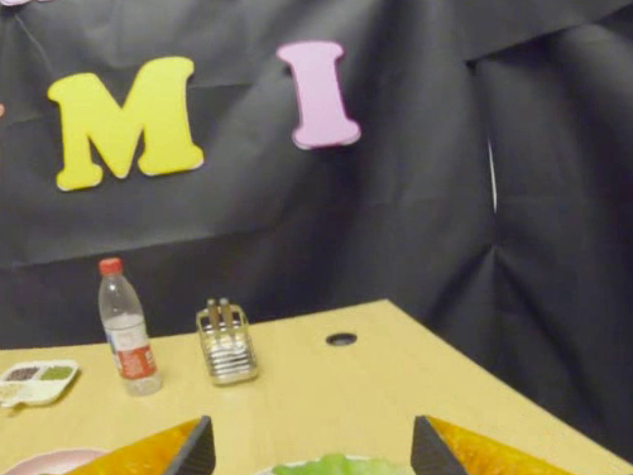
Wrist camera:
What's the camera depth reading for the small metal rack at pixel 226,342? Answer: That's 0.575 m.
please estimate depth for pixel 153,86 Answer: Its depth is about 0.830 m.
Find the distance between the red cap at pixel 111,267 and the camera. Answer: Looks like 0.520 m.
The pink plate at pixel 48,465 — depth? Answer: Looks like 0.301 m.
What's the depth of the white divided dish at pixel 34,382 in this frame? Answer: Roughly 0.529 m from the viewpoint.
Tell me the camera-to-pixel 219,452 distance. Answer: Looks like 0.390 m.
